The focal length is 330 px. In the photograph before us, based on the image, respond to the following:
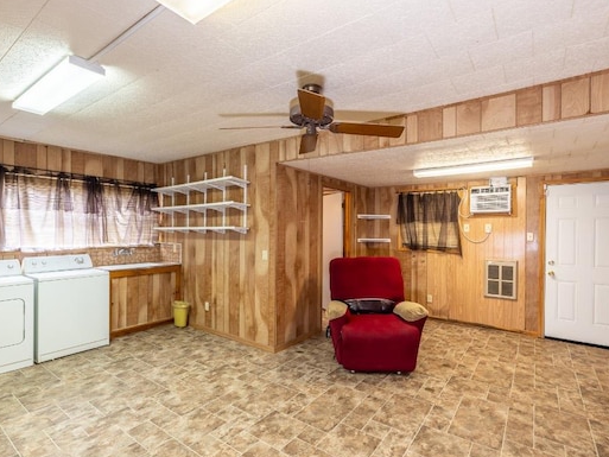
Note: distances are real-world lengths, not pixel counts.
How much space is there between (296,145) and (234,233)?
1432mm

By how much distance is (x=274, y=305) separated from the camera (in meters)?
3.76

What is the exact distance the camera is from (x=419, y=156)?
11.0ft

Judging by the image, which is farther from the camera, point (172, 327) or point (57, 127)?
point (172, 327)

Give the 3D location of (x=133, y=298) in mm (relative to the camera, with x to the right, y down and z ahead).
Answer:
(-2310, 948, 4439)

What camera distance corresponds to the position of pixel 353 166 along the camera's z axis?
3.89 meters

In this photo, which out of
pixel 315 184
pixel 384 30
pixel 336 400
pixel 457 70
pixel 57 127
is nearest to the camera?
pixel 384 30

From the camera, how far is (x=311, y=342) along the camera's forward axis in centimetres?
411

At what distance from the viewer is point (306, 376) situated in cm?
314

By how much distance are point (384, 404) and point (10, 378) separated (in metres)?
3.46

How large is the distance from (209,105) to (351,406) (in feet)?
8.89

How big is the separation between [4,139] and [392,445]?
16.3 feet

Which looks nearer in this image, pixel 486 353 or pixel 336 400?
pixel 336 400

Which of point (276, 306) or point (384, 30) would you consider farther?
point (276, 306)

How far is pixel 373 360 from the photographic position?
3.14 meters

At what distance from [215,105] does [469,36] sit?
6.15 ft

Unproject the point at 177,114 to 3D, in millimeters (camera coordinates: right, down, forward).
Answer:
(-1131, -1016, 2946)

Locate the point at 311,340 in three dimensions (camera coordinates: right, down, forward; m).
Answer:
(0.09, 1.44, 4.20)

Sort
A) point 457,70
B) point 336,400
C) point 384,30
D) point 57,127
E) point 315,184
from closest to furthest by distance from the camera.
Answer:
point 384,30, point 457,70, point 336,400, point 57,127, point 315,184

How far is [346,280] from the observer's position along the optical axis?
3850 millimetres

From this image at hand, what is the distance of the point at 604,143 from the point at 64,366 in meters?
5.52

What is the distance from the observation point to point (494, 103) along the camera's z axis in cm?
243

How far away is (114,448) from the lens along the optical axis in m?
2.11
